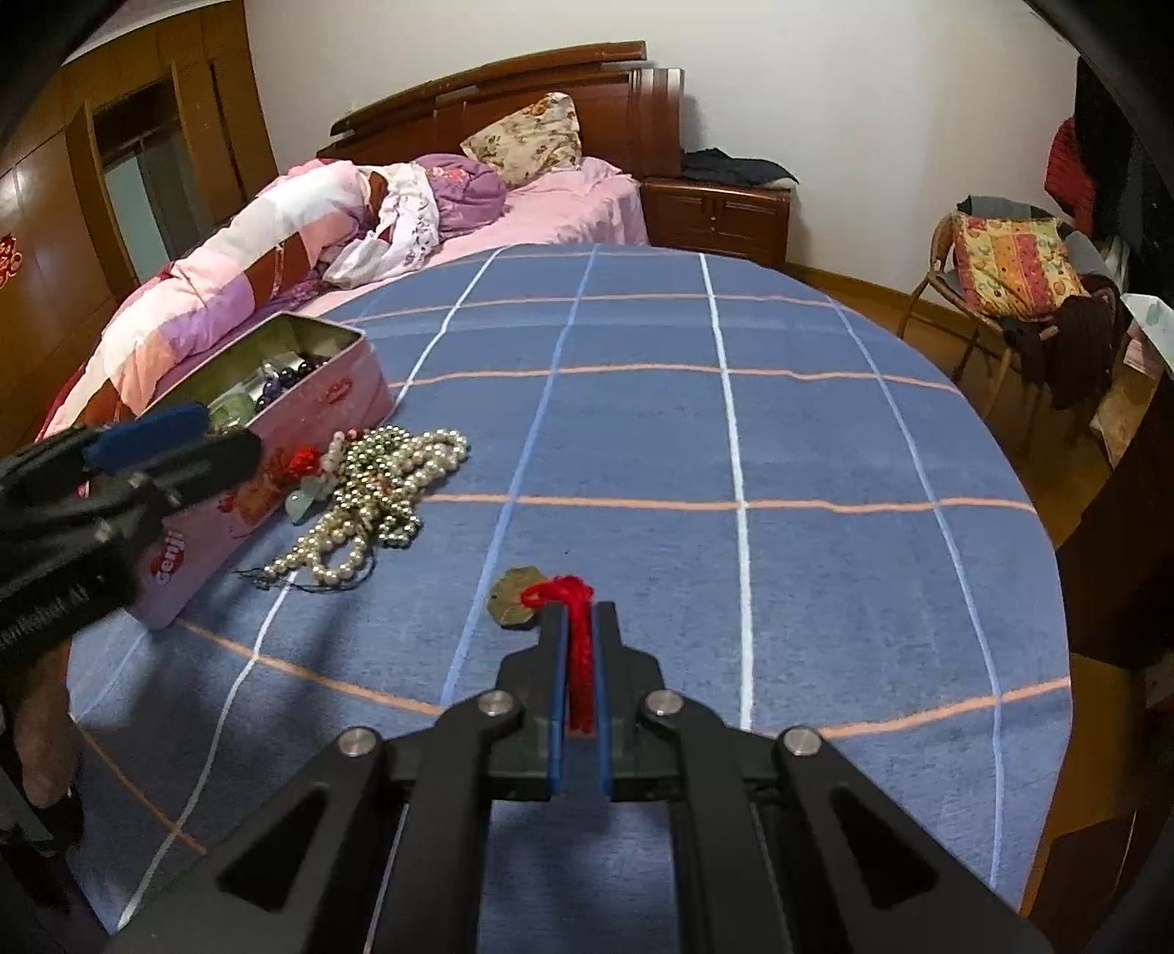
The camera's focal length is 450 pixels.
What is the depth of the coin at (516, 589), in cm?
15.7
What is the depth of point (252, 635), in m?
0.150
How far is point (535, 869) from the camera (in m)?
0.092
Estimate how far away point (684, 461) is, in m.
0.185
